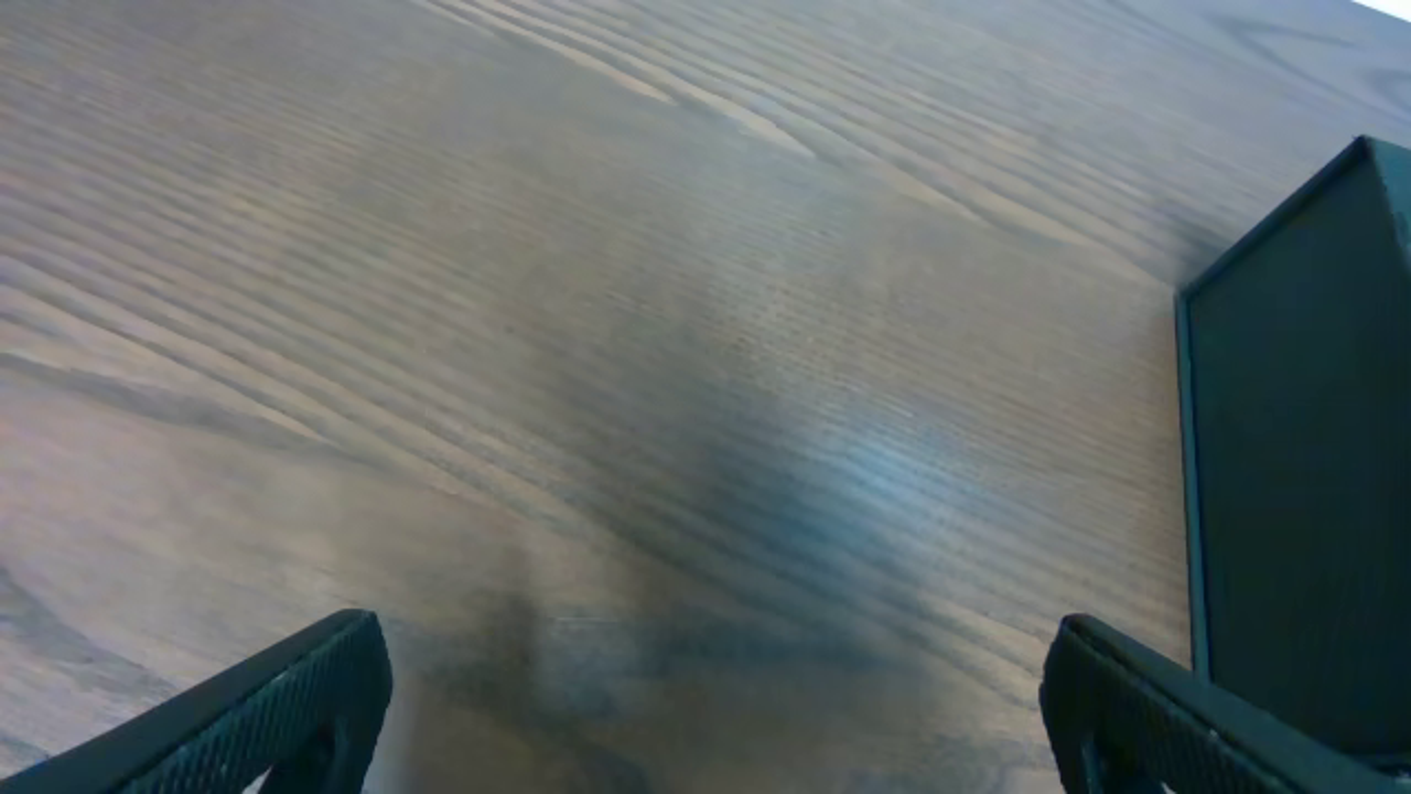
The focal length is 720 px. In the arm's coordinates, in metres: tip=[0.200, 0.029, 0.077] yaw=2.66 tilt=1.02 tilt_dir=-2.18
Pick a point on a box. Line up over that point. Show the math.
Box: pixel (1301, 464)
Spot straight below the gripper: (632, 733)
Gap right in the image ≈ 0.175 m
Gap up in the image ≈ 0.065 m
Image right, in the arm's axes = (cos(yaw), sin(yaw)) = (cos(2.66), sin(2.66)) = (-0.886, 0.463)
Image up, in the arm's axes = (-sin(yaw), cos(yaw)) = (-0.463, -0.886)
Move = gap right × image right + gap up × image up = 0.175 × (-0.886, 0.463) + 0.065 × (-0.463, -0.886) = (-0.185, 0.023) m
Target = tip + move = (0.200, 0.029) + (-0.185, 0.023) = (0.015, 0.052) m
Length of the move = √((-0.185)² + 0.023²) = 0.186 m
Lined up already (within 0.02 m)? 0.186 ≥ 0.02, so no
